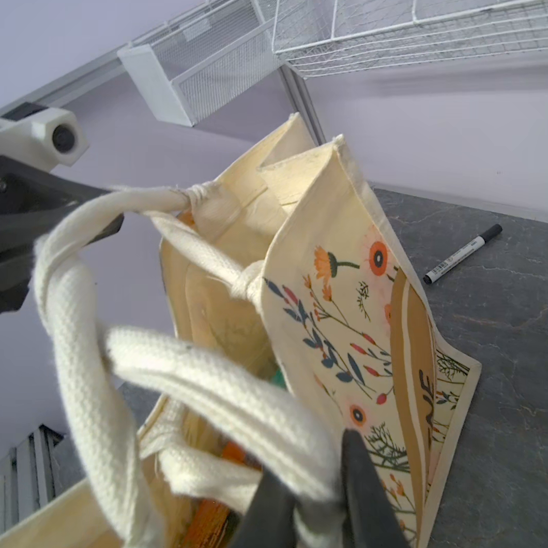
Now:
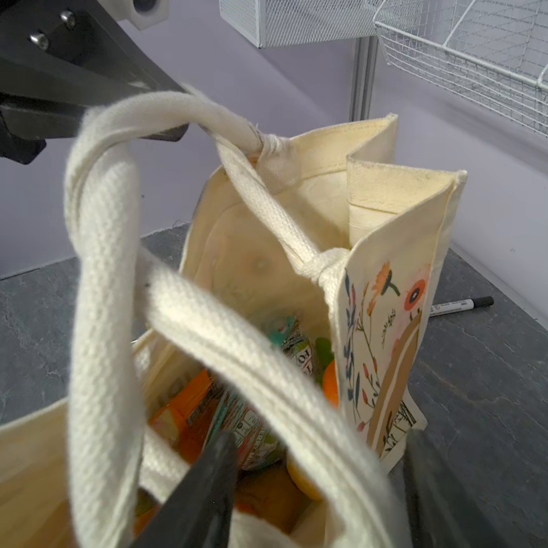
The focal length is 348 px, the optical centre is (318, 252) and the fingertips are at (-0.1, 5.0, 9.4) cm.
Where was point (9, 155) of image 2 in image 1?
[2, 310]
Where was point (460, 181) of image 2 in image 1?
[338, 146]
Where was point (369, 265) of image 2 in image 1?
[298, 259]
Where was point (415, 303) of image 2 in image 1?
[385, 264]
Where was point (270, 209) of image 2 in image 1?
[198, 251]
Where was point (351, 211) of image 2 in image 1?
[284, 212]
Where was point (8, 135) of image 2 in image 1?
out of view
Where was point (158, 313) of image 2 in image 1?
[118, 366]
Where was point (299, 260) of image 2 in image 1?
[230, 285]
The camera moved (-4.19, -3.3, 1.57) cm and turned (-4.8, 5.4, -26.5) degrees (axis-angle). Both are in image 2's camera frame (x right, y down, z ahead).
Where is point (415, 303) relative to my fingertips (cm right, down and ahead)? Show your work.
Same point in image 1: (385, 264)
Lens distortion: small
With the camera's turn undone = (385, 264) rotated by (4.8, -5.4, 26.5) degrees = (347, 257)
Disparity in x = 347 - 415 = -68 px
Pixels from centre = 347 - 318 = 29 px
Depth = (focal length * move right - pixels from centre * move ahead) / disparity = (348 * (-4.19) - 29 * 1.57) / (-68) = (-1458.12 - 45.53) / (-68) = -1503.65 / (-68) = 22.1 cm
Right of the camera ≈ 6.2 cm
Down from the camera ≈ 3.0 cm
Offset = (right, down, depth) - fingertips = (6.2, 3.0, 22.1) - (-0.1, 5.0, 9.4) = (6.3, -2.0, 12.7) cm
Would closing now pinch that exact spot? no
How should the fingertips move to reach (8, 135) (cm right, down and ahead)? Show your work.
Same point in image 1: out of view, so can't triangulate
Depth by eye ≈ 17.4 cm
Right of the camera ≈ -15.6 cm
Down from the camera ≈ -5.5 cm
Offset = (right, down, depth) - fingertips = (-15.6, -5.5, 17.4) - (-0.1, 5.0, 9.4) = (-15.5, -10.5, 8.0) cm
Would closing now pinch that exact spot? no
